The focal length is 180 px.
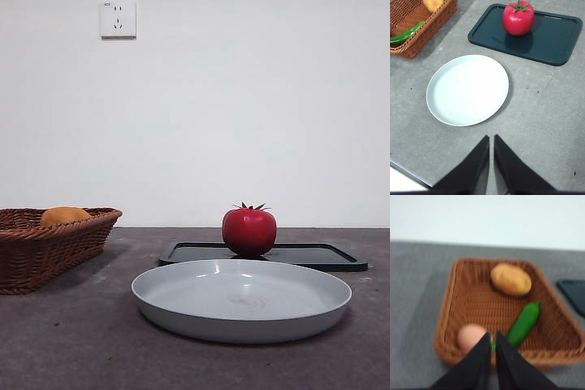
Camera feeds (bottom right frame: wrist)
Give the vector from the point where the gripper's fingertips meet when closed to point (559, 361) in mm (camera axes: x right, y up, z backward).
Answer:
(77, -49, -87)

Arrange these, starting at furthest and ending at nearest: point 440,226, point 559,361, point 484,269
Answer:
1. point 440,226
2. point 484,269
3. point 559,361

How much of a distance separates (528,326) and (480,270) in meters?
0.204

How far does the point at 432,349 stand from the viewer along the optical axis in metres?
0.286

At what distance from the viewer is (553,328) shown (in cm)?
29.3

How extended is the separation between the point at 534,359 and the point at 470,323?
0.481ft

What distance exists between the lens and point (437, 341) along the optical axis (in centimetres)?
22.5

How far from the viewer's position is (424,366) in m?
0.261

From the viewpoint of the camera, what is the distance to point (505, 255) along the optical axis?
0.660 meters

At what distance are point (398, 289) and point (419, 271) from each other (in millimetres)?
97

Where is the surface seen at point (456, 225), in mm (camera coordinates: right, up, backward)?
(-112, 244, -676)

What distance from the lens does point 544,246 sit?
29.55 inches

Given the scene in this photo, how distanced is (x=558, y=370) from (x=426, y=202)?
0.628 meters

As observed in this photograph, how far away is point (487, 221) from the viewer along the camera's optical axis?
677 mm

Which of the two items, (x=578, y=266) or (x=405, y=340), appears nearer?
(x=405, y=340)

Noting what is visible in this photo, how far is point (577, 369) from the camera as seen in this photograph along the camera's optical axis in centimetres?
27.3

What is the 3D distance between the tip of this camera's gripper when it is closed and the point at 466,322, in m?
0.216

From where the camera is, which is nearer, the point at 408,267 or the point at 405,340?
the point at 405,340

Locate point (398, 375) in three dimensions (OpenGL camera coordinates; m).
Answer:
(-0.117, -0.109, -0.247)

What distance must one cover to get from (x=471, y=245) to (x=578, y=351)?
583 mm

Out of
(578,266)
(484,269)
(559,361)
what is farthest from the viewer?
(578,266)

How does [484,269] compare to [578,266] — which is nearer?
[484,269]

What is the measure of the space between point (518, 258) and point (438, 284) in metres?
0.313

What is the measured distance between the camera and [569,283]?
499mm

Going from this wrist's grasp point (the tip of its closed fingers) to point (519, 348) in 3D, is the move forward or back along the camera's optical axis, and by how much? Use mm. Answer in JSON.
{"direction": "forward", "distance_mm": 163}

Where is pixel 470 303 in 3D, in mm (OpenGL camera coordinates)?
(-35, -23, -381)

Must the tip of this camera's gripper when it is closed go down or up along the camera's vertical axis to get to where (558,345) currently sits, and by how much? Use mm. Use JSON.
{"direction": "down", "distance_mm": 49}
